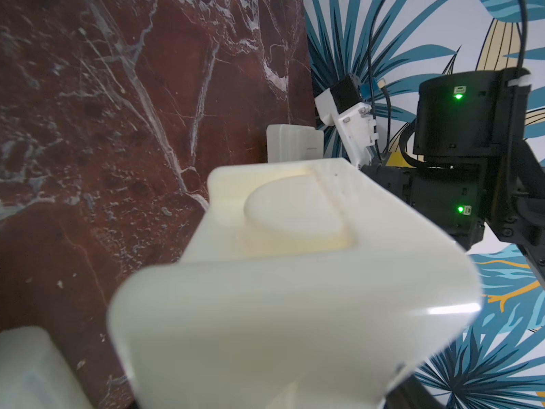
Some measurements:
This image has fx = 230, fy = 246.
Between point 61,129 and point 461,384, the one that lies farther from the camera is point 461,384.
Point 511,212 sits 159 mm from the camera.
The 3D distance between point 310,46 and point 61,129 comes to 471 mm.
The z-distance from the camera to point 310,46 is 472 mm.
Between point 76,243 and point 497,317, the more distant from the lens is point 497,317.
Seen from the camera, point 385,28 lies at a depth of 394 mm.
